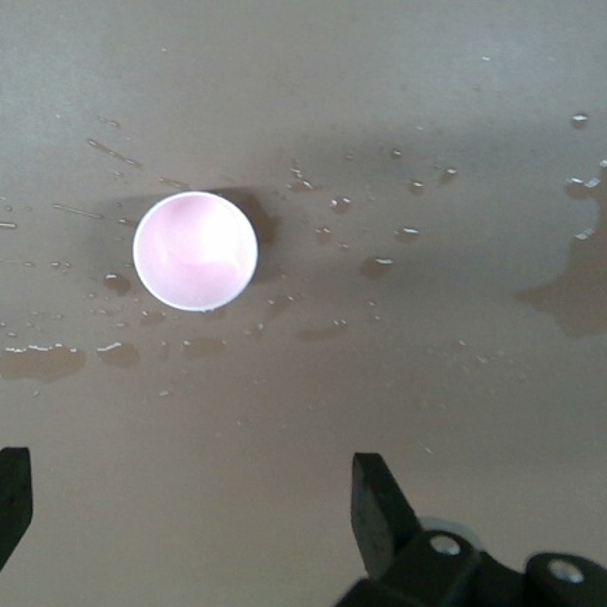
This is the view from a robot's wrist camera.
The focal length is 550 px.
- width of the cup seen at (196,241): 7.8 centimeters
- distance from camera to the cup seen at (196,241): 36.6 centimeters
